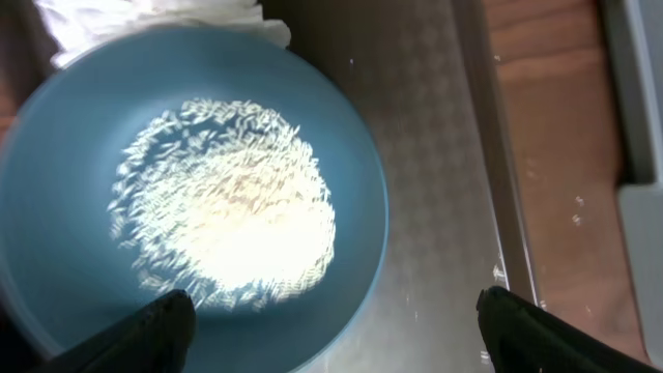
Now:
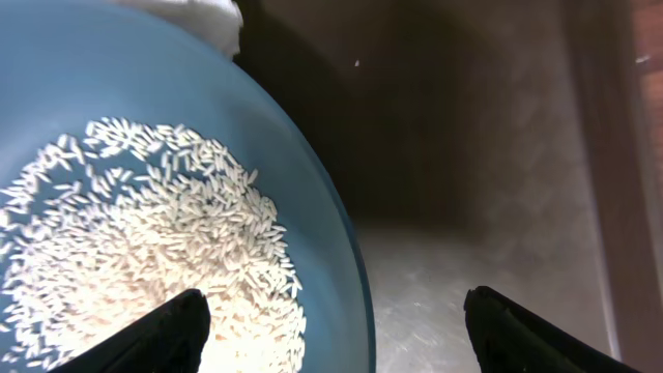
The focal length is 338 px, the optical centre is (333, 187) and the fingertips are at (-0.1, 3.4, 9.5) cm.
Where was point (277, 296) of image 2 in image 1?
[316, 200]
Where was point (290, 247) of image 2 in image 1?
[322, 168]
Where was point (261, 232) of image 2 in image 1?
[304, 163]
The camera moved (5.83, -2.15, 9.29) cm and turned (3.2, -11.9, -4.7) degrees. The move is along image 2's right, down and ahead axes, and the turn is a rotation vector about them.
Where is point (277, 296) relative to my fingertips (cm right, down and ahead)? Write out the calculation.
Same point in image 1: (316, 200)
Lens distortion: small
Corrected for the turn = (316, 200) rotated by (-3.2, 11.9, 4.7) degrees = (385, 221)
Shift in x = 385 - 277 = 108 px
Pixels from centre = 385 - 333 = 52 px
Depth = (focal length × move right - pixels from centre × move ahead) / shift = (338 × 5.83 - 52 × 9.29) / 108 = (1970.54 - 483.08) / 108 = 1487.46 / 108 = 13.8 cm
Right of the camera = (x - centre x) × depth / focal length = (277 - 333) × 13.8 / 338 = -2.3 cm
Down from the camera = (y - centre y) × depth / focal length = (296 - 187) × 13.8 / 338 = 4.5 cm
From the fingertips = (right, down, depth) - fingertips = (-2.3, 4.5, 13.8) - (-0.1, 3.4, 9.5) = (-2.2, 1.1, 4.3) cm
Between the fingers? no
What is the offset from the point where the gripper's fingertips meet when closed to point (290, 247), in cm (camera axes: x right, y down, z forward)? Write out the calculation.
Same point in image 1: (322, 168)
Lens distortion: small
Corrected for the turn = (322, 168) rotated by (-3.2, 11.9, 4.7) degrees = (394, 189)
Shift in x = 394 - 290 = 104 px
Pixels from centre = 394 - 333 = 61 px
Depth = (focal length × move right - pixels from centre × move ahead) / shift = (338 × 5.83 - 61 × 9.29) / 104 = (1970.54 - 566.69) / 104 = 1403.85 / 104 = 13.5 cm
Right of the camera = (x - centre x) × depth / focal length = (290 - 333) × 13.5 / 338 = -1.7 cm
Down from the camera = (y - centre y) × depth / focal length = (247 - 187) × 13.5 / 338 = 2.4 cm
From the fingertips = (right, down, depth) - fingertips = (-1.7, 2.4, 13.5) - (-0.1, 3.4, 9.5) = (-1.6, -1.0, 4.0) cm
Between the fingers? no
